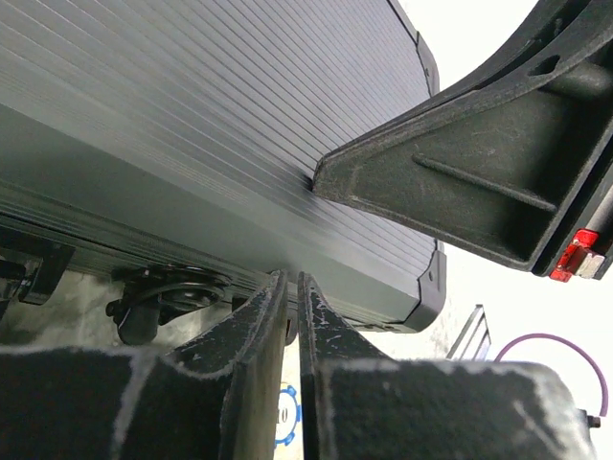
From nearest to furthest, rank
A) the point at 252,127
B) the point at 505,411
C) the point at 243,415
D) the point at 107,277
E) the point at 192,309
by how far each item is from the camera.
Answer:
the point at 505,411, the point at 243,415, the point at 252,127, the point at 192,309, the point at 107,277

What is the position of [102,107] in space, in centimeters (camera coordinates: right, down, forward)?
(-4.7, -2.8, 9.5)

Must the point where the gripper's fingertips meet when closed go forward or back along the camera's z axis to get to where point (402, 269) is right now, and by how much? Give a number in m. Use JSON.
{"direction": "forward", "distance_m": 0.066}

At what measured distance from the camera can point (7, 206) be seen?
10.3 centimetres

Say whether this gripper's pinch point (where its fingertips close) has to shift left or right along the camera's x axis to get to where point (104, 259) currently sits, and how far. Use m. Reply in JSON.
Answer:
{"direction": "left", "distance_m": 0.065}

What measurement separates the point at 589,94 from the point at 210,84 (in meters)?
0.113

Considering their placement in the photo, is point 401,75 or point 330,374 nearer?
point 330,374

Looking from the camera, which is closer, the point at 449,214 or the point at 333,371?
the point at 333,371

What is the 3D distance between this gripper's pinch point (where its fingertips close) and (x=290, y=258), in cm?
0.8

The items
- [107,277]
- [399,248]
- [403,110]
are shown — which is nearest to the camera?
[107,277]

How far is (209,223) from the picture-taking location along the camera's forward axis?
0.121 meters

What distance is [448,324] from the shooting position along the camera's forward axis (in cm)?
54.2

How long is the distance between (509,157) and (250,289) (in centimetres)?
11.1

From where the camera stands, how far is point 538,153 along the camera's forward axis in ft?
0.436

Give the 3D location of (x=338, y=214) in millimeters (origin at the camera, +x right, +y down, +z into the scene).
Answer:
(13, -7, 172)

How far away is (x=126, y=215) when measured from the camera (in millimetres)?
107

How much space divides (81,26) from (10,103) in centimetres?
2.7

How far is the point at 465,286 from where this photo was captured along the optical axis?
0.619 metres

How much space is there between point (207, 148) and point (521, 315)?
2.133ft

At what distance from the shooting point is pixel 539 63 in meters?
0.124

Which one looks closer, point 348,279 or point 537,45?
point 537,45

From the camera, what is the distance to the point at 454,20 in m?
0.590

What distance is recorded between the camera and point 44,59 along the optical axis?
0.283 ft

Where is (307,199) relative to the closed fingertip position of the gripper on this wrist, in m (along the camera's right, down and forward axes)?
(0.006, -0.030, 0.007)

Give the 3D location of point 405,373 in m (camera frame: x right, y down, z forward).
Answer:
(0.008, 0.011, 0.033)

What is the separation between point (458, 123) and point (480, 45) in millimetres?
531
